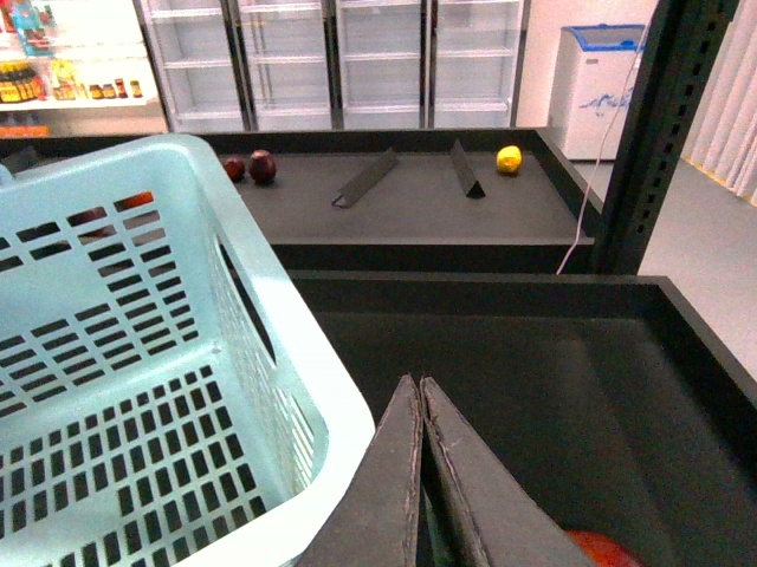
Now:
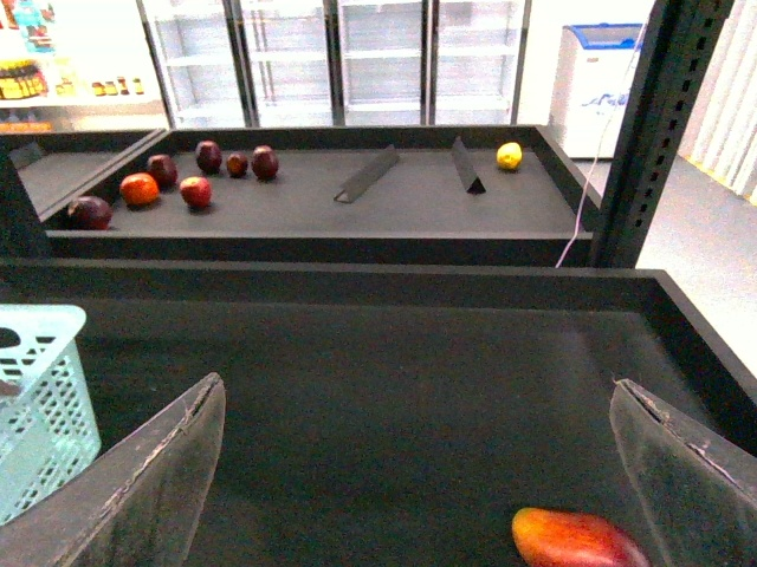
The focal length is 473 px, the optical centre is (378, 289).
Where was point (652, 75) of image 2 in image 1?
[654, 78]
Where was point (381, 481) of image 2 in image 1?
hidden
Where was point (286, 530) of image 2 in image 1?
hidden
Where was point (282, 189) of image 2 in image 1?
[279, 194]
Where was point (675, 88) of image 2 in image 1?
[678, 92]
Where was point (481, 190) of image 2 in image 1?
[481, 195]
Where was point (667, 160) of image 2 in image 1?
[670, 165]
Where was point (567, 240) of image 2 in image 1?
[568, 246]
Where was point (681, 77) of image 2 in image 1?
[684, 81]
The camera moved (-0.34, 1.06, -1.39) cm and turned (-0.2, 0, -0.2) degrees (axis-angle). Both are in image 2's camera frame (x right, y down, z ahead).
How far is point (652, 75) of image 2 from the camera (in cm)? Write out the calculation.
In image 1: (654, 78)
Lens distortion: small
Without the rotation = (654, 78) rotated by (0.2, 0, 0.2) degrees = (655, 77)
Parallax in x = 655 - 652 = 3 px, too small to triangulate
Depth by eye ≈ 65.8 cm
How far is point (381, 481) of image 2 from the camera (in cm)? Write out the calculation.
In image 1: hidden, so can't triangulate
Depth by eye ≈ 52.8 cm
